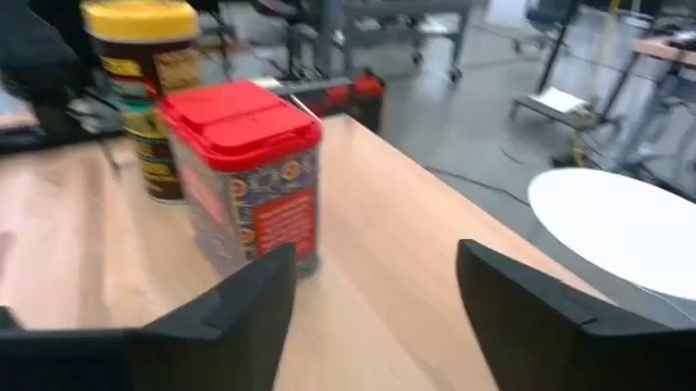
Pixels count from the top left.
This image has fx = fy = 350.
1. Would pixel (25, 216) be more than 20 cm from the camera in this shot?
Yes.
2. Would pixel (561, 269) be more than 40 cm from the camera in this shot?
No.
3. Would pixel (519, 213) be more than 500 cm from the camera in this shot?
No.
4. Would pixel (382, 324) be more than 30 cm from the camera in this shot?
No.
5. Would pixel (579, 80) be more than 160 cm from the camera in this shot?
Yes.
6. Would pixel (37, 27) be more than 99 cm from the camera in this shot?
No.
